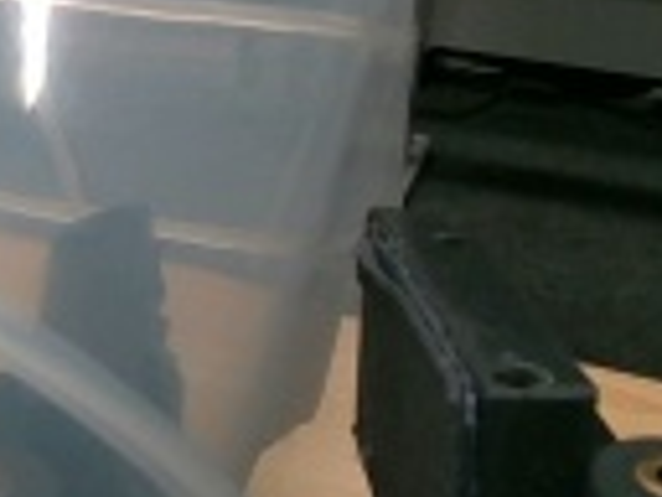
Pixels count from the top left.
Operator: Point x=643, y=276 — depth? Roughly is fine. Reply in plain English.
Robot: Point x=643, y=276 appears at a camera distance of 6 ft.
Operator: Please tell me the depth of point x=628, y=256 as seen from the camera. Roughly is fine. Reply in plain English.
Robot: From the look of it, point x=628, y=256 is 6 ft from the camera.
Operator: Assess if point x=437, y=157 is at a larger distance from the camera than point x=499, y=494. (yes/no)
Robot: yes
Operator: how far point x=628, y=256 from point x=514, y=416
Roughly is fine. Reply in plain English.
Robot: The real-world distance between point x=628, y=256 and point x=514, y=416 is approximately 6 ft.
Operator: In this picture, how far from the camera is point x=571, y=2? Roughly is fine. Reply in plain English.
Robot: Relative to the camera, point x=571, y=2 sits at a depth of 6 ft.
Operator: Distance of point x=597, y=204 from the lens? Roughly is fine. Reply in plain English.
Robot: The photo places point x=597, y=204 at a depth of 6 ft.
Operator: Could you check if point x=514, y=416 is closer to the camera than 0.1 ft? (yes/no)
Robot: no
